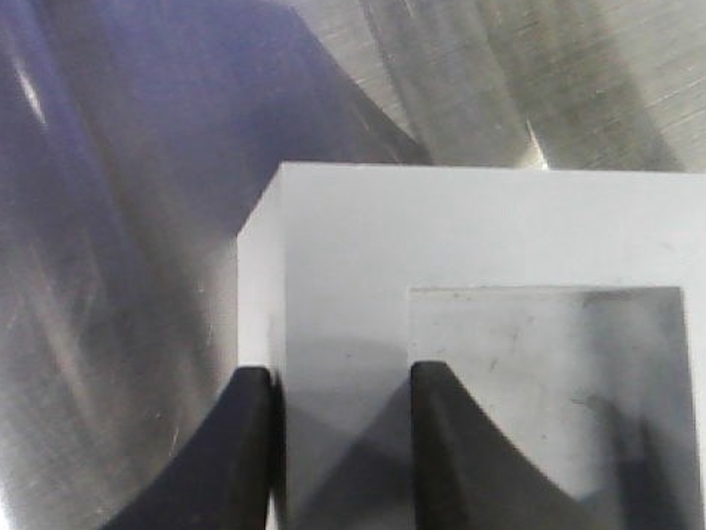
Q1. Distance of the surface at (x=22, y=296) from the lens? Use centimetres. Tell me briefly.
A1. 17.3 centimeters or so.

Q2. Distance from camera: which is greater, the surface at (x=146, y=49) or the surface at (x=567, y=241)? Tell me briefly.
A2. Farther: the surface at (x=146, y=49)

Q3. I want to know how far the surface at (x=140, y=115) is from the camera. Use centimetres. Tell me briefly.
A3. Its depth is about 18.4 centimeters.

